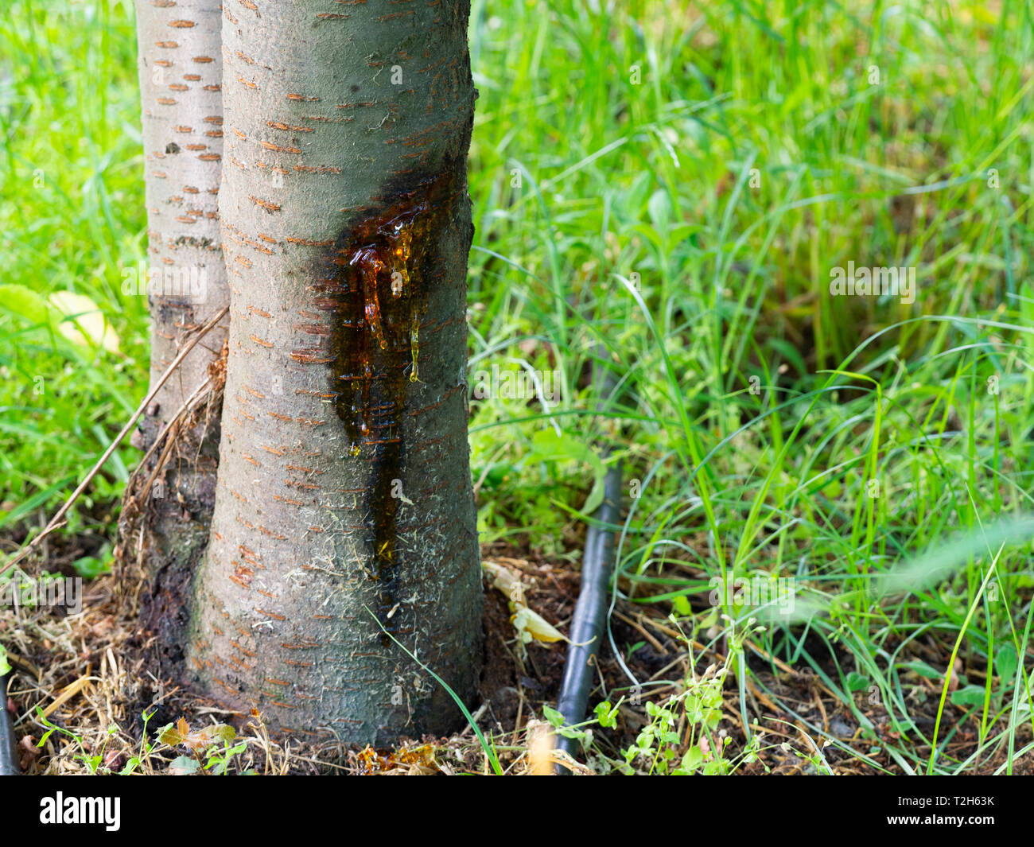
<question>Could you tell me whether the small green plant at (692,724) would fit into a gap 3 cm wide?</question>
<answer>no</answer>
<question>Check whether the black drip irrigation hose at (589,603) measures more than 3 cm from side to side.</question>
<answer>no</answer>
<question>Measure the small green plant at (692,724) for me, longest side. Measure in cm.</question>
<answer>About 8.6 cm.</answer>
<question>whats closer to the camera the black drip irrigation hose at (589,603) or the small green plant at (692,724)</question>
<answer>The small green plant, I think.</answer>
